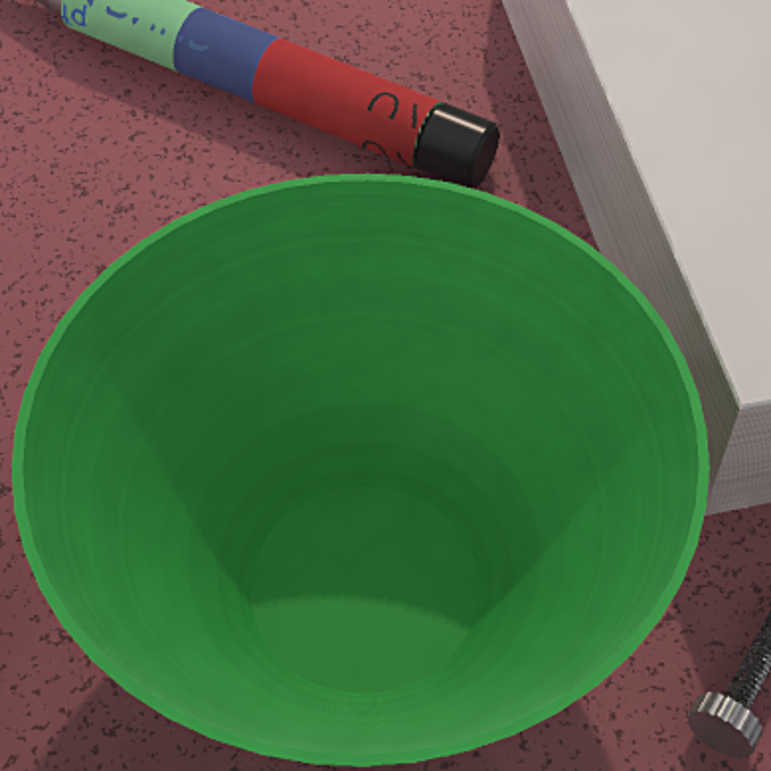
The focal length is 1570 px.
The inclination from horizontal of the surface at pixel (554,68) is 90°.
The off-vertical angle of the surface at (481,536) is 37°.
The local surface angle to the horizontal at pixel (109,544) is 60°.
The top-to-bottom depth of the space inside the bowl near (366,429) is 4.9 cm.
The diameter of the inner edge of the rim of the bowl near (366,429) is 9.9 cm.
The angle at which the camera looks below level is 56°.
